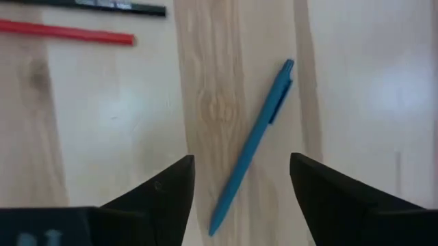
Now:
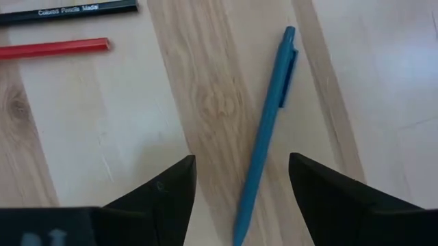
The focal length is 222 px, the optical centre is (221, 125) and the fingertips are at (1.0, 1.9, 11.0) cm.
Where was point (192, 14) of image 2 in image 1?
[211, 28]
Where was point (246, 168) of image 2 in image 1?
[232, 168]
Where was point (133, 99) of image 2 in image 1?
[146, 92]
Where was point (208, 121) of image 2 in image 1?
[207, 123]
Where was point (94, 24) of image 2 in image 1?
[122, 19]
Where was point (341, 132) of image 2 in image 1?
[313, 150]
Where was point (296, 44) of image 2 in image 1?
[292, 74]
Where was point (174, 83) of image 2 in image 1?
[185, 85]
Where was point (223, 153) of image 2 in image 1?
[215, 152]
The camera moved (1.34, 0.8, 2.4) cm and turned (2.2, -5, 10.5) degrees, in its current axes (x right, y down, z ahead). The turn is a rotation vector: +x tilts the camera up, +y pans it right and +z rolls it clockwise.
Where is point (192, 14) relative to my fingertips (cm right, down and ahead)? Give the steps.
In image 1: (211, 28)
Lens distortion: small
Without the rotation = (211, 28) rotated by (-2.2, 5, -10.5) degrees = (214, 40)
Disparity in y = 40 - 14 = 26 px
Pixels from centre = 40 - 125 = -85 px
Depth = (focal length × move down - pixels from centre × move ahead) / disparity = (222 × 0.8 - (-85) × 2.4) / 26 = (177.6 - (-204)) / 26 = 381.6 / 26 = 14.7 cm
Right of the camera = (x - centre x) × depth / focal length = (192 - 221) × 14.7 / 222 = -1.9 cm
Down from the camera = (y - centre y) × depth / focal length = (14 - 125) × 14.7 / 222 = -7.3 cm
Offset = (right, down, depth) - fingertips = (-1.9, -7.3, 14.7) - (1.0, 1.9, 11.0) = (-2.9, -9.2, 3.7) cm
Would closing now pinch that exact spot? no
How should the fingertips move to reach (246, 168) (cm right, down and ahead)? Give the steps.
In image 1: (232, 168)
Lens distortion: small
Without the rotation = (232, 168) rotated by (-2.2, 5, -10.5) degrees = (260, 173)
Disparity in x = 260 - 246 = 14 px
Pixels from centre = 260 - 221 = 39 px
Depth = (focal length × move right - pixels from centre × move ahead) / disparity = (222 × 1.34 - 39 × 2.4) / 14 = (297.48 - 93.6) / 14 = 203.88 / 14 = 14.6 cm
Right of the camera = (x - centre x) × depth / focal length = (246 - 221) × 14.6 / 222 = 1.6 cm
Down from the camera = (y - centre y) × depth / focal length = (168 - 125) × 14.6 / 222 = 2.8 cm
Offset = (right, down, depth) - fingertips = (1.6, 2.8, 14.6) - (1.0, 1.9, 11.0) = (0.6, 0.9, 3.6) cm
Would closing now pinch that exact spot? no
